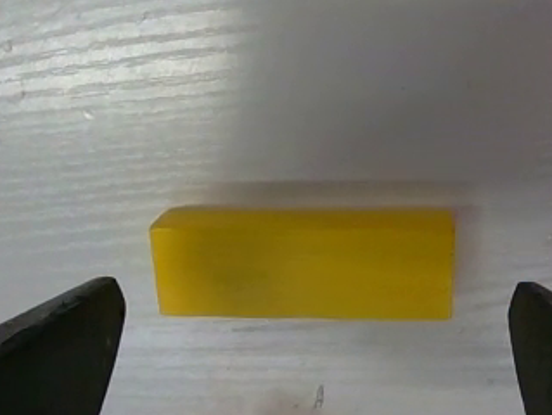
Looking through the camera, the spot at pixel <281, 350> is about 19.2 centimeters away.
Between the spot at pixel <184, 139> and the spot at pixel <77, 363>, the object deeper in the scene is the spot at pixel <184, 139>.
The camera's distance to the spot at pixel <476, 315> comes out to 17.7 centimeters.
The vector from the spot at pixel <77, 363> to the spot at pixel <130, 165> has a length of 6.5 centimeters.
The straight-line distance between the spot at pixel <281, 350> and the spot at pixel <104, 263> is 5.4 centimeters.
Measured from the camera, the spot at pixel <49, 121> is 18.1 centimeters away.
